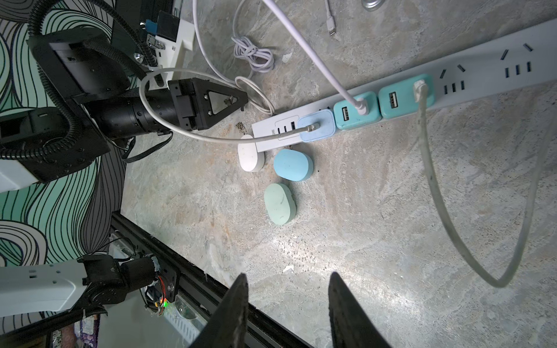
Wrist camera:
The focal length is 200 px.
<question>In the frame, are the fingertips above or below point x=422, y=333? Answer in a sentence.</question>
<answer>In the frame, the fingertips are above point x=422, y=333.</answer>
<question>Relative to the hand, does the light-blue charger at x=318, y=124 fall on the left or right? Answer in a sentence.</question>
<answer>For alignment with the light-blue charger at x=318, y=124, the direction of travel is right.</answer>
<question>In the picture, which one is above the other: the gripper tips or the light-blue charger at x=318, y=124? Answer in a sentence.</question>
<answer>In the picture, the light-blue charger at x=318, y=124 is above the gripper tips.</answer>
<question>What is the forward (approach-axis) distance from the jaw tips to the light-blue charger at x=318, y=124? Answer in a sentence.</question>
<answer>Counting only the direction the gripper points, the light-blue charger at x=318, y=124 is ahead of the jaw tips by 6 inches.</answer>
